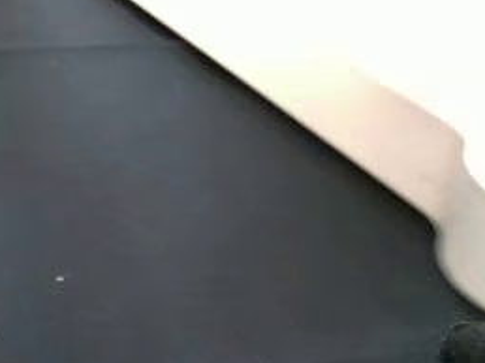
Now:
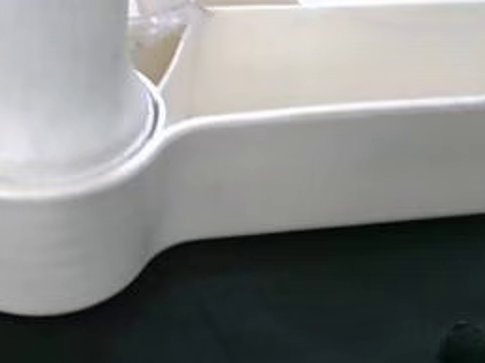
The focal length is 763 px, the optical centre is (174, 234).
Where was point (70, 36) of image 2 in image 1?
moved
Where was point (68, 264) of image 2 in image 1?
moved
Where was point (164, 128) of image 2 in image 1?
moved
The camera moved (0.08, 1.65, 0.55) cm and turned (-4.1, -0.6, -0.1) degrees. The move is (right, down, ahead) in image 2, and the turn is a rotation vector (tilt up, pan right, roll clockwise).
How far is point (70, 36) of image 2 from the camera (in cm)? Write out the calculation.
In image 1: it moved, so can't triangulate
Estimated depth ≈ 13.6 cm
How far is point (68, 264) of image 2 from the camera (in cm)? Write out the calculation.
In image 1: it moved, so can't triangulate
Estimated depth ≈ 16.2 cm
